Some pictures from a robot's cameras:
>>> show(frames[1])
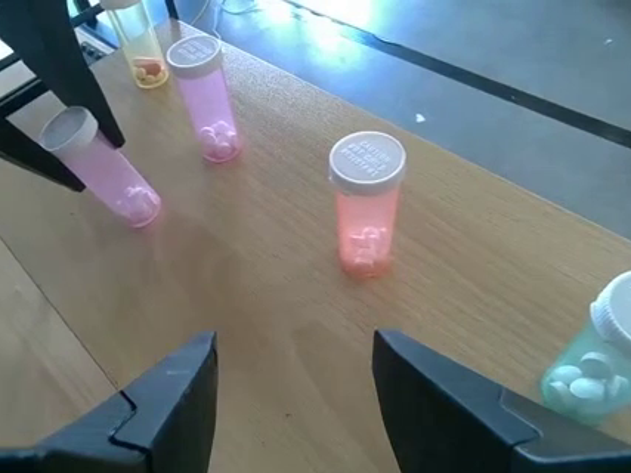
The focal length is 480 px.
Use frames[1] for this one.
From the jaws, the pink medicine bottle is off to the left as seen in the photo.
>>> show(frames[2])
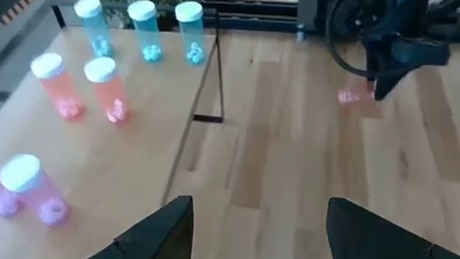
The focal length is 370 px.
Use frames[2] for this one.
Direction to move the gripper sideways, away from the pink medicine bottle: right.
